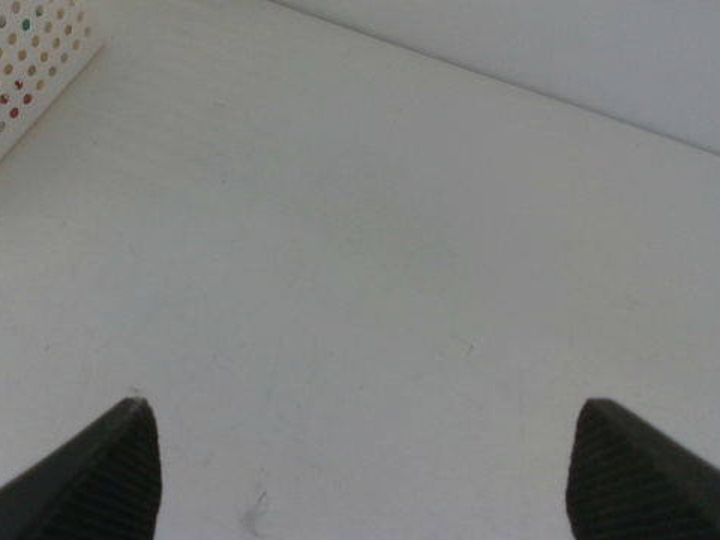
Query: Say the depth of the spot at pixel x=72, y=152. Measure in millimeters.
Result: 520
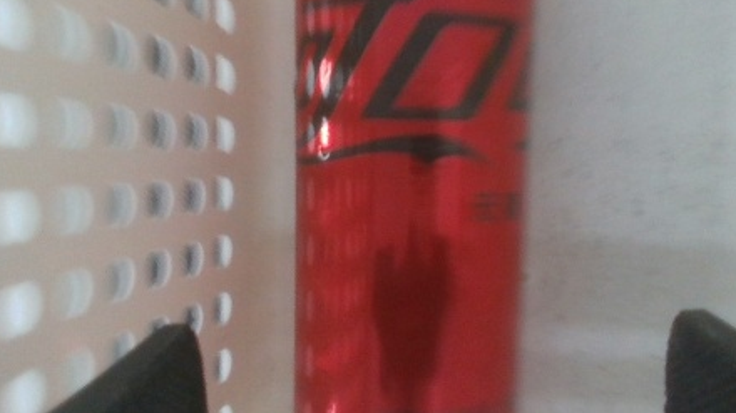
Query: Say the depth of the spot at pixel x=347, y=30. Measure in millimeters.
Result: 152
